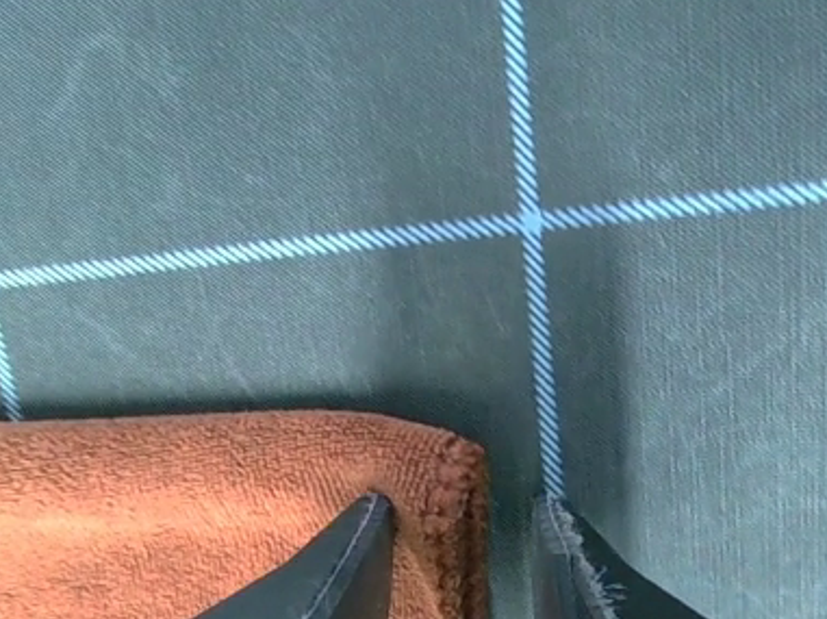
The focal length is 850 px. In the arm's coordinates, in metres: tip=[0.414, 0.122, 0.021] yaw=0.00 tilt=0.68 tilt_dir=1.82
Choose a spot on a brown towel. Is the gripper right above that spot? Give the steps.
Brown towel: pixel (92, 533)
Going straight down, the gripper lands at: (458, 525)
Error right in the image ≈ -0.072 m
Error up in the image ≈ -0.006 m
Image right, in the arm's axes = (cos(yaw), sin(yaw)) = (cos(0.00), sin(0.00)) = (1.000, 0.000)
Image up, in the arm's axes = (-sin(yaw), cos(yaw)) = (0.000, 1.000)
Move = error right · image right + error up · image up = -0.072 · (1.000, 0.000) + (-0.006) · (0.000, 1.000) = (-0.072, -0.006) m
New position = tip + move = (0.414, 0.122) + (-0.072, -0.006) = (0.342, 0.116) m
Distance to move = √((-0.072)² + (-0.006)²) = 0.072 m
Lined up (within 0.02 m)? 0.072 ≥ 0.02, so no
